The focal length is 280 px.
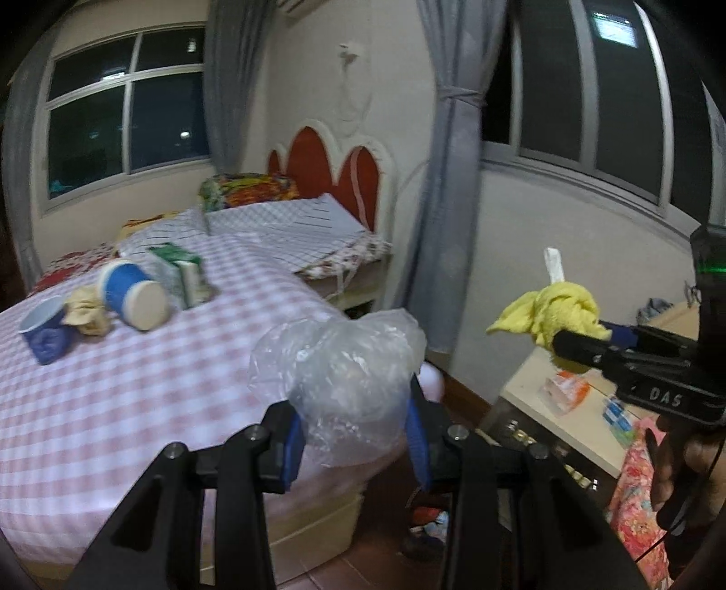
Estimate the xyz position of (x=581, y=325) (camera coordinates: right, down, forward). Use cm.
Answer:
(15.9, 1.1, 14.6)

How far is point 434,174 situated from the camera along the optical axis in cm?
76.8

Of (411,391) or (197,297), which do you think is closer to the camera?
(411,391)

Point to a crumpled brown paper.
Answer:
[86, 311]

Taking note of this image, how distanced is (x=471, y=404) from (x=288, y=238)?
1.141 m

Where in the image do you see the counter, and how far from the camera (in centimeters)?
(563, 412), 49.4 centimeters

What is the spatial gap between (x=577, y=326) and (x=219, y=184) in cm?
194.9

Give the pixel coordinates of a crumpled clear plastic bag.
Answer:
[350, 363]

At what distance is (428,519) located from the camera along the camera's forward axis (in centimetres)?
64.1

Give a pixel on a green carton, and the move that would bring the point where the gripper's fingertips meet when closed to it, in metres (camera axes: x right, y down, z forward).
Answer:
[182, 272], offset (-0.186, -0.075, 0.129)

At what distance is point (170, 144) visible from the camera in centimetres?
160.3

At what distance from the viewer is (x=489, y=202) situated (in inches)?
31.99

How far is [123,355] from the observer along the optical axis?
7.95 inches

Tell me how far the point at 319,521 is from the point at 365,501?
0.608 m

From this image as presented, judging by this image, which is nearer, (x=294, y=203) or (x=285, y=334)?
(x=285, y=334)

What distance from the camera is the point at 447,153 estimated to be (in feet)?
2.318

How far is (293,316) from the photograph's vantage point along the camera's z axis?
28.1cm

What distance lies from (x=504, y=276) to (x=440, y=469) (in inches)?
37.11

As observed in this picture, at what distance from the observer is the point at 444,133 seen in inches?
26.99

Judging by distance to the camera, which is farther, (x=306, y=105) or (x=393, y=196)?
(x=306, y=105)

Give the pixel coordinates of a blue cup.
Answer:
(41, 331)

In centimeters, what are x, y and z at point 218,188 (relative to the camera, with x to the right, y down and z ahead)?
(-88.8, -79.4, 153.6)
